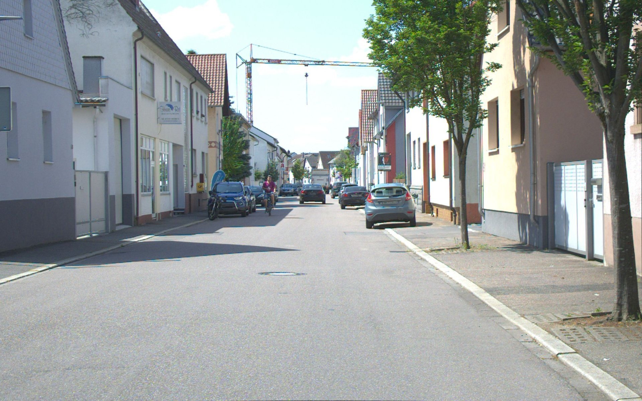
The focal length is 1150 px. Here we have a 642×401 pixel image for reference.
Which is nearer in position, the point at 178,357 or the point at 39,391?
the point at 39,391

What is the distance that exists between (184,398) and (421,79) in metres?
18.3

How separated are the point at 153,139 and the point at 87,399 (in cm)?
3552

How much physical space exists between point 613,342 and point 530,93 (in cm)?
1681

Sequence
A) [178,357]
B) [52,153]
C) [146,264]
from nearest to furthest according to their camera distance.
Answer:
[178,357]
[146,264]
[52,153]

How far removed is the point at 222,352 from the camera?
10.0 metres

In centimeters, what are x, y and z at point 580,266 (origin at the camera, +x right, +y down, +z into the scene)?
(444, 118, 1942)

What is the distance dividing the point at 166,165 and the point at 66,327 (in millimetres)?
34528

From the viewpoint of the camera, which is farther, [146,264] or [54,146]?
[54,146]

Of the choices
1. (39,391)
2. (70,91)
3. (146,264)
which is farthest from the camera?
(70,91)

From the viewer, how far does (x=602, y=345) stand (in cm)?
1027

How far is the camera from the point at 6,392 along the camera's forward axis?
8300 mm

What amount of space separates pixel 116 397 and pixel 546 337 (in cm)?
467

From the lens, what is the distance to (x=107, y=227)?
34100 mm

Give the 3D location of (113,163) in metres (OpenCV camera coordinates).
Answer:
(-6.35, -1.01, 35.50)

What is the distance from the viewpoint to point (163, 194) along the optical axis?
4541 centimetres

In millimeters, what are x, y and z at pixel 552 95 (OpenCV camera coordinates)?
(4776, -2050, 23442)

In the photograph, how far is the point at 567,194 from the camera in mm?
23134

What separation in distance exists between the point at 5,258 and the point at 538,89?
11644 millimetres

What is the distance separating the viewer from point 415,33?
75.2ft

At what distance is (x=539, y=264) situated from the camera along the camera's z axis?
19850 millimetres

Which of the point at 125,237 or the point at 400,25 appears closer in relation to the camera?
the point at 400,25

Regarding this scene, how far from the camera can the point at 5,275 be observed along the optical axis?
760 inches
